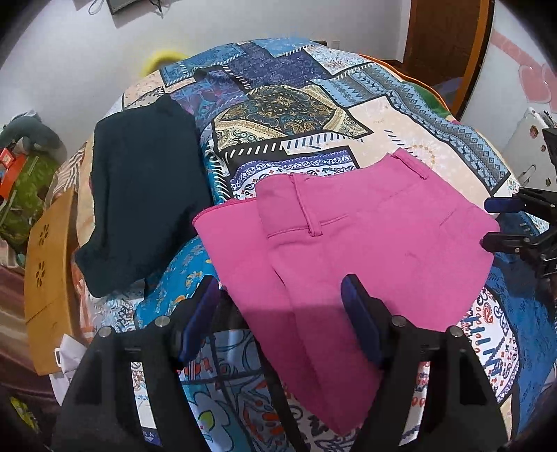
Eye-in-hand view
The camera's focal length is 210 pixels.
**Question:** What's the depth of the pink pants seen at x=347, y=243 in this frame, in cm? Just the number.
**Answer:** 13.6

**Question:** Between pixel x=124, y=295 and pixel x=414, y=178, which is further from where the shot was taken?
**Answer:** pixel x=124, y=295

**Question:** Order pixel x=155, y=59 and pixel x=350, y=62 by distance to the camera: which is closest?
**Answer:** pixel x=350, y=62

